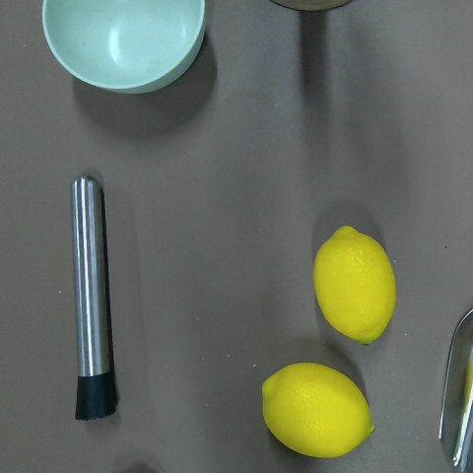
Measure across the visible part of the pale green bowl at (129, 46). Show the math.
Real span: about 12.1 cm
Opposite edges: (49, 46), (200, 46)
Span in pixels = 200 - 49 = 151 px
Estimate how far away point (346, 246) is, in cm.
34.9
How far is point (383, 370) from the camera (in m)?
0.392
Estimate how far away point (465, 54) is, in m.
0.408
